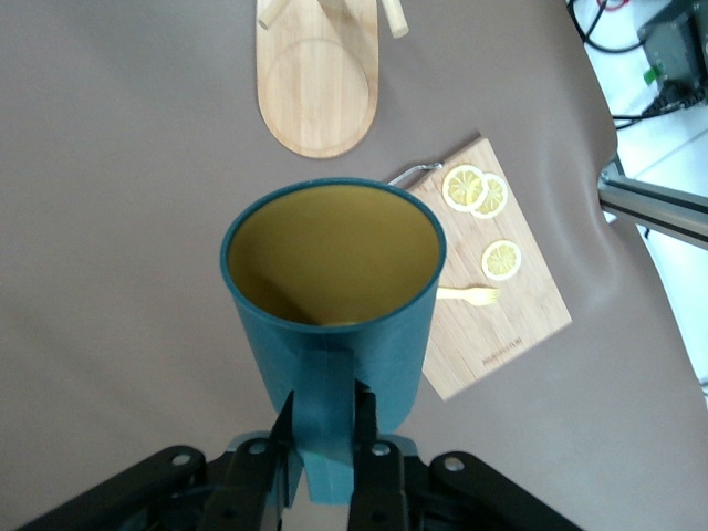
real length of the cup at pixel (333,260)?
Approximately 0.107 m

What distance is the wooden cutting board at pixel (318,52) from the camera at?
Approximately 0.471 m

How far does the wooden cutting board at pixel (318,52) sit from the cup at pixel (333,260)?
Approximately 0.363 m

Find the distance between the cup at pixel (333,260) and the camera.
Approximately 0.197 m

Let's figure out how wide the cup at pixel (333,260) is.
Approximately 0.065 m

